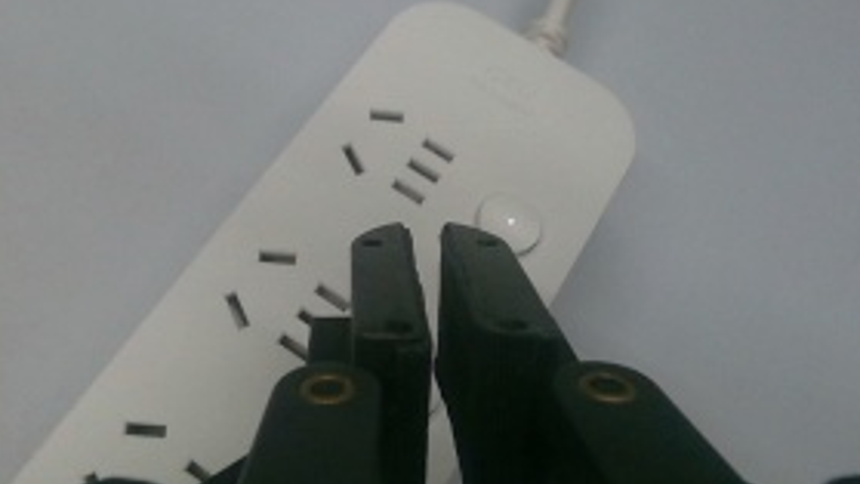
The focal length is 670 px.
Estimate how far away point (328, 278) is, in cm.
13.8
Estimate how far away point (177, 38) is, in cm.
19.0
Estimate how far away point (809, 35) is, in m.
0.215
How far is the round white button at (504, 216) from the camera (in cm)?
14.4
